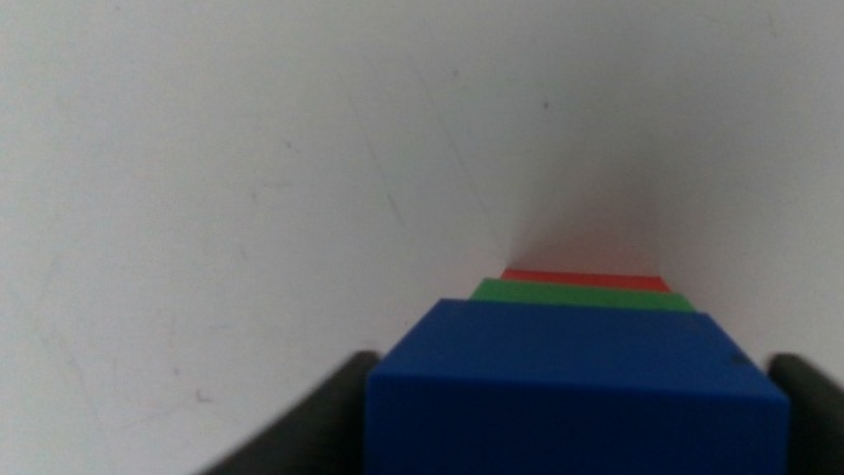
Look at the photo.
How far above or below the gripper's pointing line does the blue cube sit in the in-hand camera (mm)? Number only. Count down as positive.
-16
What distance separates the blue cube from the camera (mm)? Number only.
95
